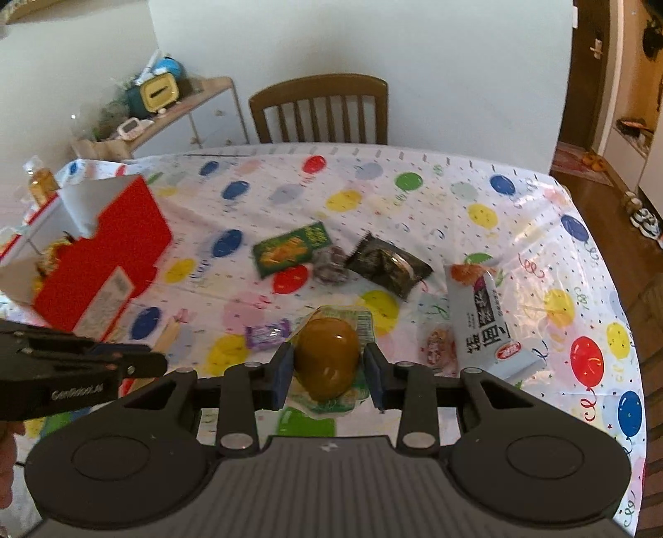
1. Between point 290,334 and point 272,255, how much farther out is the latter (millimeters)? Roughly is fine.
60 mm.
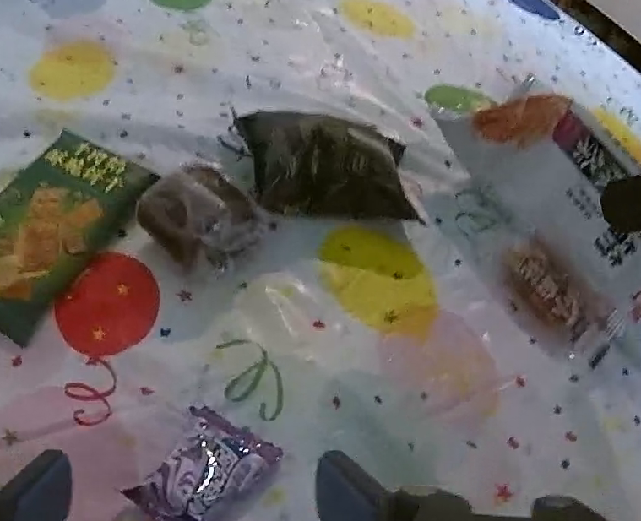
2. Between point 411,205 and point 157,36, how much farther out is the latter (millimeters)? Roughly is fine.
72 mm.
